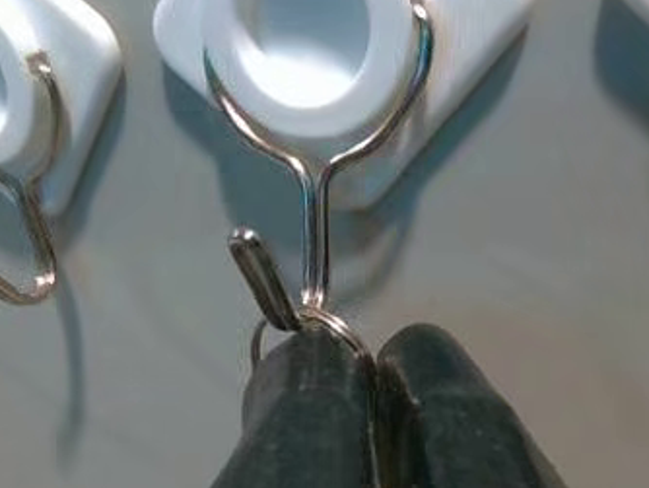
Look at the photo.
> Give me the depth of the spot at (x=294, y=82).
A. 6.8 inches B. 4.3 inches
B
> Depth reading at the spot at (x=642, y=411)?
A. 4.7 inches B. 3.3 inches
A
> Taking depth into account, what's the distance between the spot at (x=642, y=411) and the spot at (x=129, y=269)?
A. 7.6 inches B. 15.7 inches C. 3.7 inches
C
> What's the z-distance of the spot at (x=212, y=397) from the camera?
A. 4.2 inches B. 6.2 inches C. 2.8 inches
B
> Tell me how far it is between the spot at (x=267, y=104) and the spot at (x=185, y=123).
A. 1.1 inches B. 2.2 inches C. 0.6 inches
A
